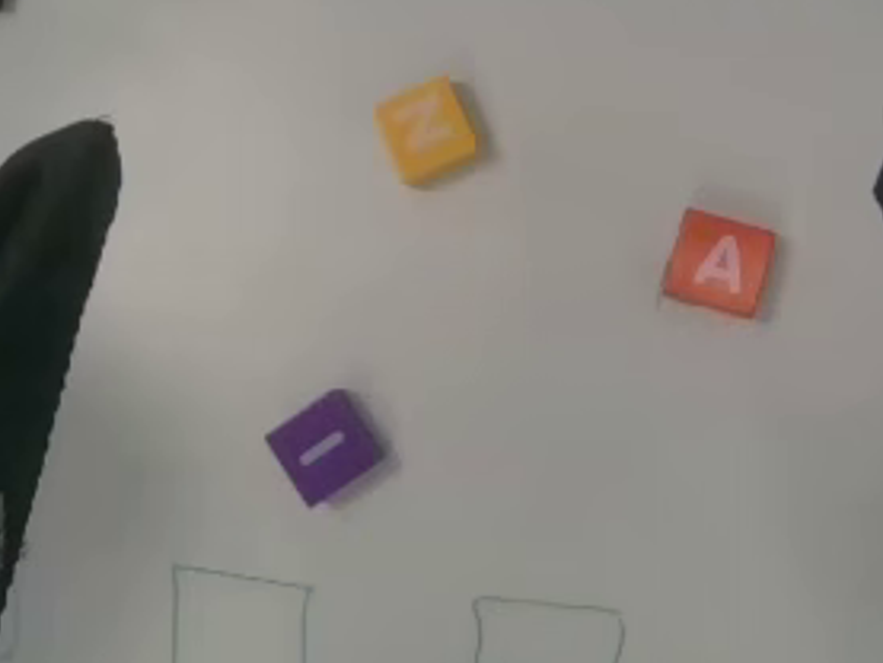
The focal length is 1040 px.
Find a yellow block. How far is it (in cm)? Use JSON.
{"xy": [428, 132], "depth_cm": 36.0}
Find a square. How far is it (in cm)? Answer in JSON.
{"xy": [243, 613], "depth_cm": 37.1}
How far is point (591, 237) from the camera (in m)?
0.36
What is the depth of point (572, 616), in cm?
35.1
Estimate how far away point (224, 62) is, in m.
0.39
